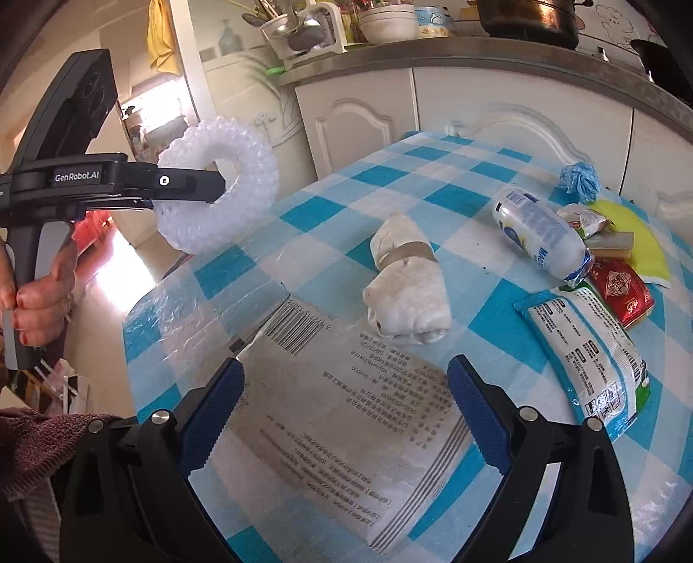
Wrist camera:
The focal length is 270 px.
how far behind the grey printed pouch at pixel column 347, row 416, depth-wise, is the plastic bottle at pixel column 542, row 234 in inches? Tell me briefly.
About 1.2 inches.

how far behind the point at column 206, row 440, depth-wise, is the point at column 306, row 396 in inches? Tell me briefly.
About 2.4 inches.

how far behind the sleeve at pixel column 253, row 179, depth-wise, is the point at column 317, row 99 in inches? Tell me briefly.
About 17.8 inches.

how far behind the point at column 335, row 420, depth-wise, is the point at column 523, row 263 in inches? Tell me briefly.
About 2.3 inches.

